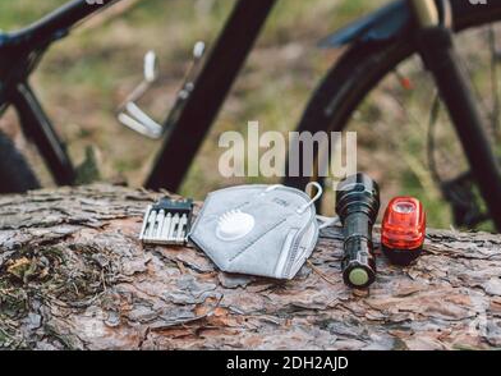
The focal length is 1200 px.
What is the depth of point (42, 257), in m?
1.354
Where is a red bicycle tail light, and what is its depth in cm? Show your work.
Pixel: (403, 229)
Endpoints: (399, 264), (407, 197)
Apparent span = sqrt((407 - 399)^2 + (264 - 197)^2) = 67 px
Real span: about 7.3 cm
Depth = focal length * real span / apparent span = 1200 * 7.3 / 67 = 130.7 cm
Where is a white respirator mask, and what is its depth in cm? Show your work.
Pixel: (257, 229)
Endpoints: (189, 232), (318, 228)
Apparent span = sqrt((318 - 189)^2 + (232 - 228)^2) = 129 px
Real span: about 14.6 cm
Depth = focal length * real span / apparent span = 1200 * 14.6 / 129 = 135.8 cm
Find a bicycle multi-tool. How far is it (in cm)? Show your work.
Pixel: (166, 223)
Endpoints: (142, 241), (192, 205)
Apparent span = sqrt((192 - 142)^2 + (241 - 205)^2) = 62 px
Real span: about 7.2 cm
Depth = focal length * real span / apparent span = 1200 * 7.2 / 62 = 139.4 cm
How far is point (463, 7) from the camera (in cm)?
155.2
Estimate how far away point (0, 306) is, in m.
1.317
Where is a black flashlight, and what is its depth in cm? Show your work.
Pixel: (358, 228)
Endpoints: (357, 174), (358, 287)
Apparent span = sqrt((358 - 357)^2 + (287 - 174)^2) = 113 px
Real span: about 12.6 cm
Depth = focal length * real span / apparent span = 1200 * 12.6 / 113 = 133.8 cm
